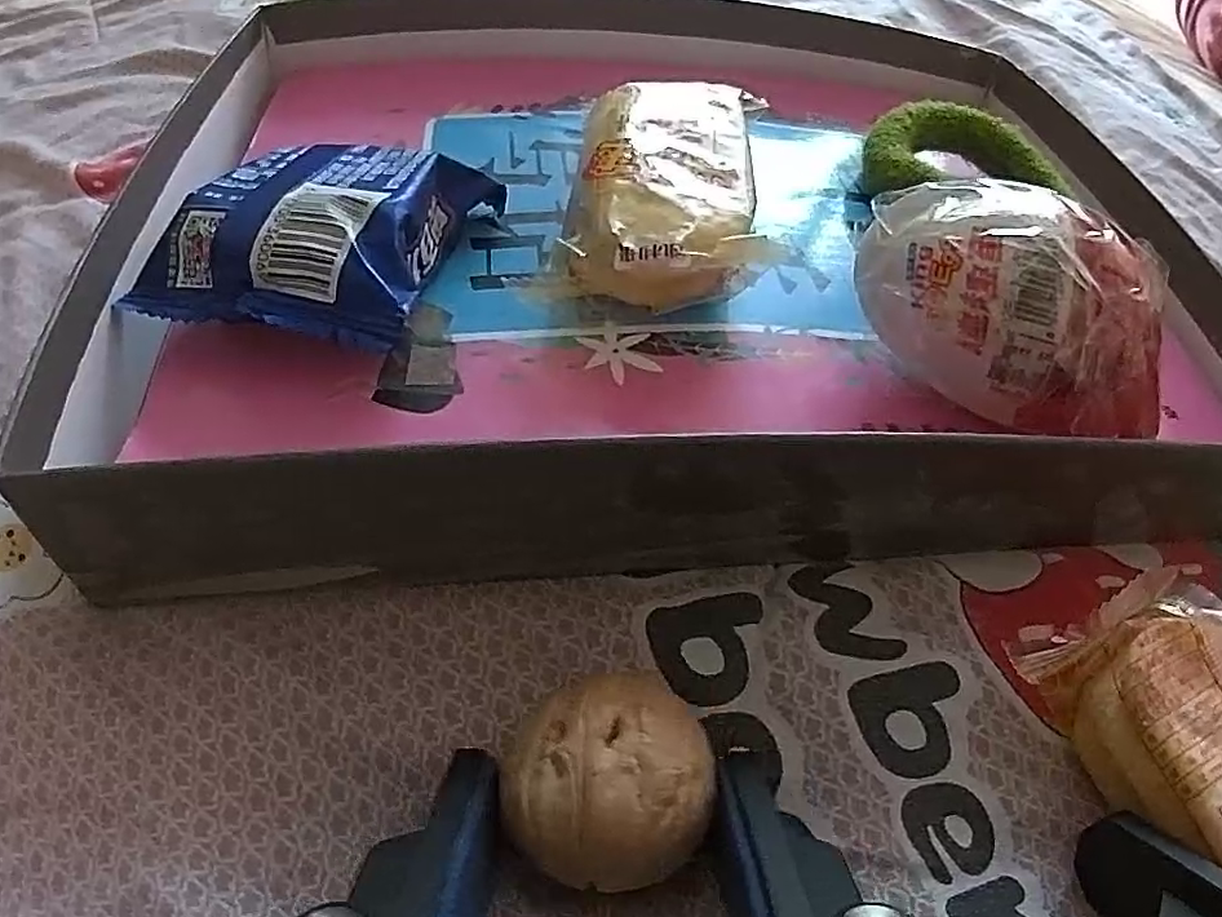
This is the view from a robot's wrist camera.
Suppose the blue snack packet at pixel <317, 252> gets bumped rightward in the photo. Does that move it toward the centre?
A: no
B: yes
Answer: B
Ranking the objects by how close they appear to the image's bottom edge, closest first, does the yellow wrapped cake rank above the round brown walnut?
A: no
B: yes
Answer: A
To avoid crossing, the arm entering from the image's right edge should take which object, the round brown walnut or the blue snack packet at pixel <317, 252>?
A: the round brown walnut
B: the blue snack packet
Answer: A
If a scanner moves across this frame right to left, which of the round brown walnut or the red-and-white wrapped egg at pixel <1014, 304> gets scanned earlier?
A: the round brown walnut
B: the red-and-white wrapped egg
Answer: B
Swinging the camera right or left would put the red-and-white wrapped egg at pixel <1014, 304> farther from the centre of view. Which is it?
A: right
B: left
Answer: B
